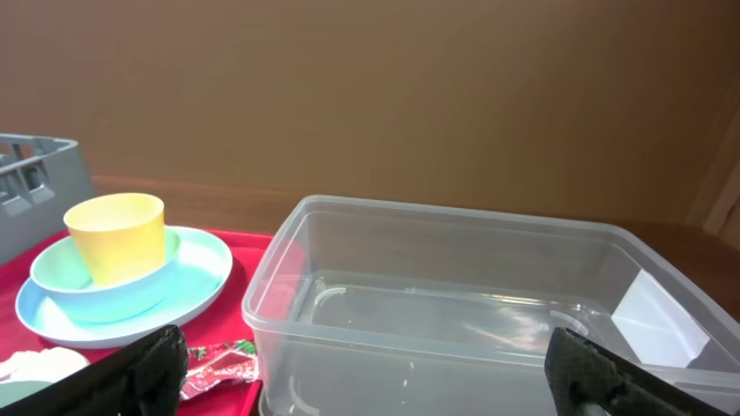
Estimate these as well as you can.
Which direction, right or left, would you tug the pale blue bowl at (90, 304) to get it nearer the middle of the image?
right
Where should a robot be, left or right of the light blue plate at (204, 270), to pull it away from the side edge of the picture it's nearest?
right
